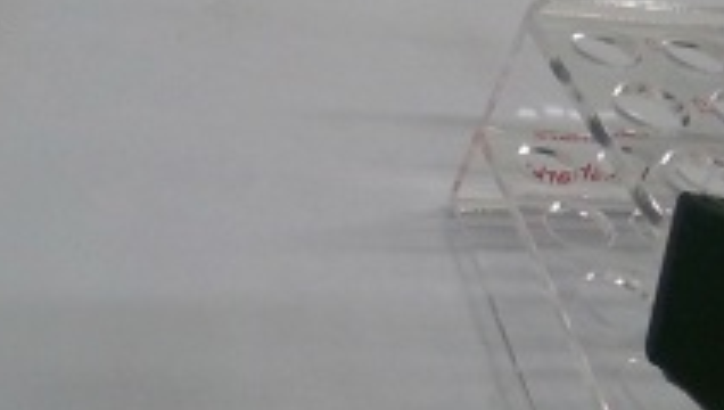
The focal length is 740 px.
1. Is pixel (x=435, y=70) in front of pixel (x=671, y=165), as seen from the camera?
no
2. How far away from the viewer does pixel (x=578, y=312) sit?
22.6 centimetres
3. Compared with pixel (x=141, y=87), is pixel (x=11, y=288) closer to the camera?
yes
